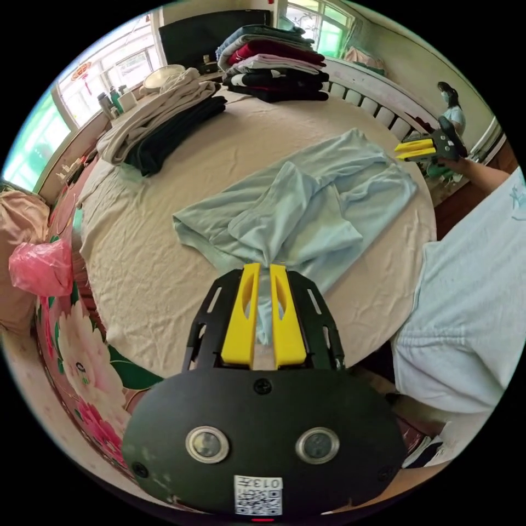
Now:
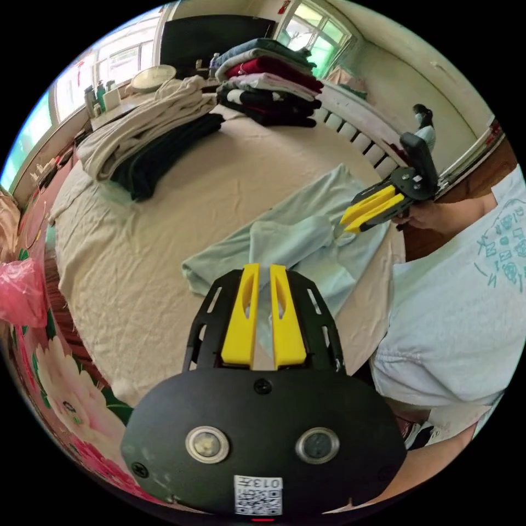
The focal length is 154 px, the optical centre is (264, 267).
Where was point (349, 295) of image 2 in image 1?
[359, 258]
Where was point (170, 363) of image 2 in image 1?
[154, 310]
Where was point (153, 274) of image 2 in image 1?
[152, 232]
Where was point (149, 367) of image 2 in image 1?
[137, 314]
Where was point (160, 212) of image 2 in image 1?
[164, 182]
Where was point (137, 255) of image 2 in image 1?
[142, 218]
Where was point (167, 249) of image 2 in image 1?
[166, 210]
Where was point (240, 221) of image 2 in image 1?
[233, 180]
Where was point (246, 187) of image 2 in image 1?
[244, 152]
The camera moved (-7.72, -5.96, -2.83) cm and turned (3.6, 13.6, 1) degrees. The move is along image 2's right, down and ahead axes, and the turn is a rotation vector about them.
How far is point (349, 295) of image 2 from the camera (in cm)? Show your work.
In image 1: (359, 258)
Lens distortion: too large to triangulate
Estimated depth: about 28.9 cm
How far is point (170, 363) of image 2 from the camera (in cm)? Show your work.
In image 1: (154, 310)
Lens distortion: too large to triangulate
Estimated depth: about 17.8 cm
